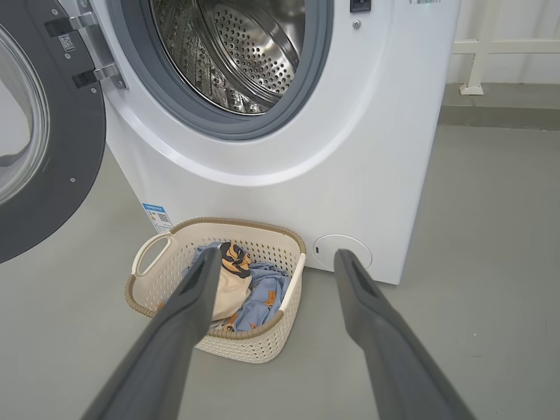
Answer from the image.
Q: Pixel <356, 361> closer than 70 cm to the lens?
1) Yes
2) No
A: 1
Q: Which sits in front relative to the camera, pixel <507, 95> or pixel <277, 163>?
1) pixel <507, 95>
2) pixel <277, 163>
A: 2
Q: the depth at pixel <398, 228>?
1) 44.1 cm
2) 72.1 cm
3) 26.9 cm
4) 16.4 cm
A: 1
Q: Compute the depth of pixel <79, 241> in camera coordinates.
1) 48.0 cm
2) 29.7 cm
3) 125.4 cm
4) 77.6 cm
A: 4
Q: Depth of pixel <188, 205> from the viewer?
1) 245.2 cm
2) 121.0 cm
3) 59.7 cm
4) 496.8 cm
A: 3
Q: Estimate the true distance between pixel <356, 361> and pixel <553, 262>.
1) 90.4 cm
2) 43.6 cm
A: 2
